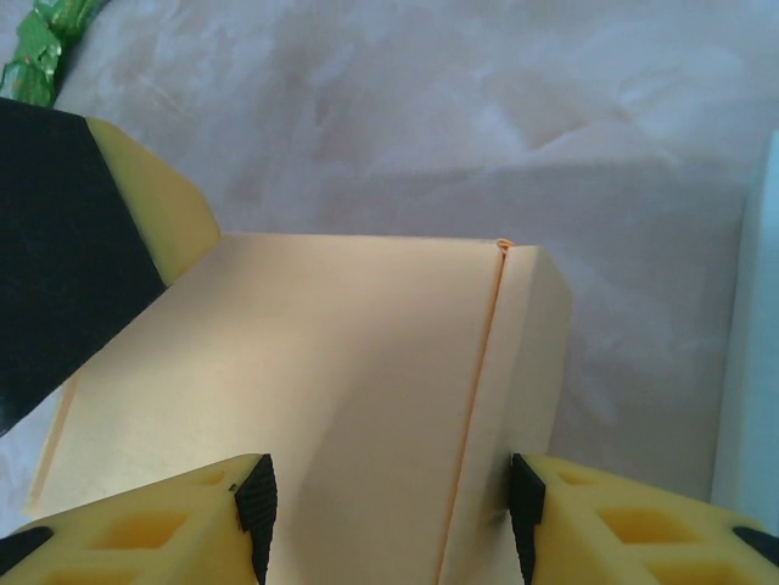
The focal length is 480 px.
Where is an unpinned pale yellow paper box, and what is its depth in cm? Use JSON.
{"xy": [391, 366], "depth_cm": 10.0}
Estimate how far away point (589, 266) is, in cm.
14.4
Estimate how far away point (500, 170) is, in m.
0.165
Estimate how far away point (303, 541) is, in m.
0.099
